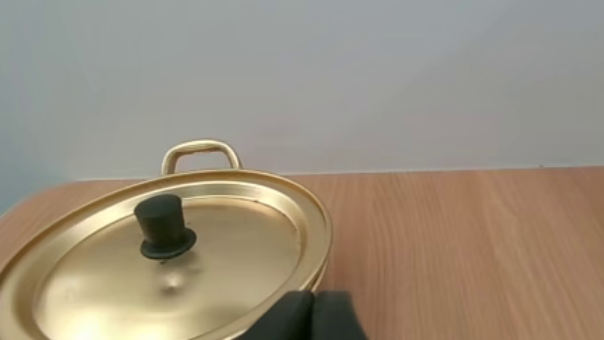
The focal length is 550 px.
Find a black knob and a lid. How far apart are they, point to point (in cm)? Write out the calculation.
Black knob: pixel (161, 213), depth ~ 27.2 cm
Lid: pixel (163, 268), depth ~ 27.0 cm
Difference in the image plane ~ 2.7 cm
Depth difference = 27.2 - 27.0 = 0.2 cm
Straight-line distance = sqrt(difference in the image plane**2 + depth difference**2) = sqrt(2.7**2 + 0.2**2) = 2.7 cm
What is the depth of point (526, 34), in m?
0.44
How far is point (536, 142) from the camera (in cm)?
49.0
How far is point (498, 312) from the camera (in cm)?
33.0
